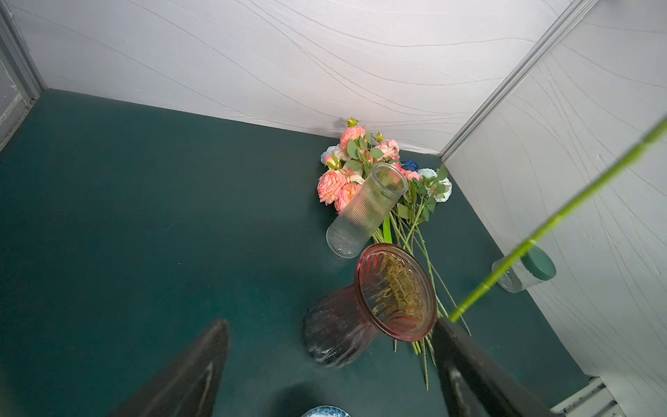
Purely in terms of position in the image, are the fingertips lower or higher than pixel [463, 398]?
Higher.
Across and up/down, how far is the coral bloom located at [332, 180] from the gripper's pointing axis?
0.2 inches to the right, then 4.1 inches down.
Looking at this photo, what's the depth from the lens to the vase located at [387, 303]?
10.8 inches.
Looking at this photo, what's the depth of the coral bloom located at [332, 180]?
20.4 inches.
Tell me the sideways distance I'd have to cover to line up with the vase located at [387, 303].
2.7 inches to the right.
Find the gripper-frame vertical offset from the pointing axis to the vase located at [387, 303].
5.3 inches down.
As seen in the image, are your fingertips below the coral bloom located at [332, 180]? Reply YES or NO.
YES.
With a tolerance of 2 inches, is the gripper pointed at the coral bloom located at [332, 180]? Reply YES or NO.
NO.
